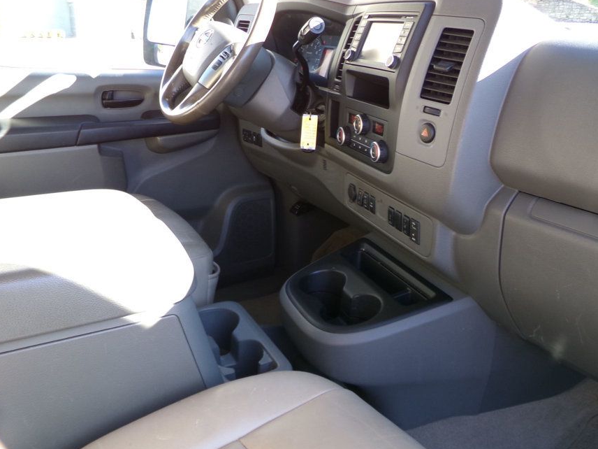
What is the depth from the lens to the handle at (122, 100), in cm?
163.0
